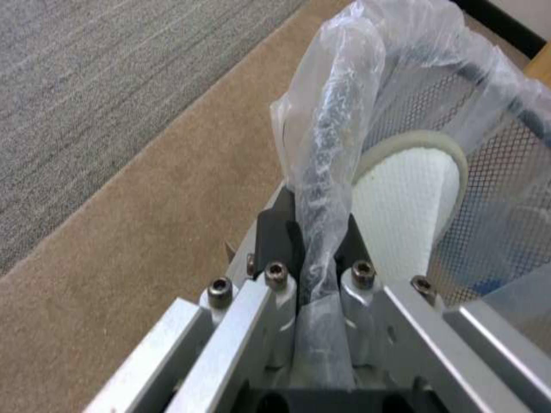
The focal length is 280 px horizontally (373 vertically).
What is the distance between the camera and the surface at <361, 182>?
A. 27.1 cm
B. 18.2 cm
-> B. 18.2 cm
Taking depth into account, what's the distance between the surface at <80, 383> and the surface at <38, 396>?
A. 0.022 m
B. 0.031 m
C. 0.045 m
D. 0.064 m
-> C. 0.045 m
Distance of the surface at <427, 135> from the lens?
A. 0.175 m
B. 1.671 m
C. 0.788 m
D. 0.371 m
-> A. 0.175 m
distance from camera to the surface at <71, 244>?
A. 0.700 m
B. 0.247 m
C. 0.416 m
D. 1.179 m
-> C. 0.416 m
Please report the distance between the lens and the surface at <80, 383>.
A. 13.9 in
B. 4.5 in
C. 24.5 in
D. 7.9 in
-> A. 13.9 in
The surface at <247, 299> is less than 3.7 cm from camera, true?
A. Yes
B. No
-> B. No
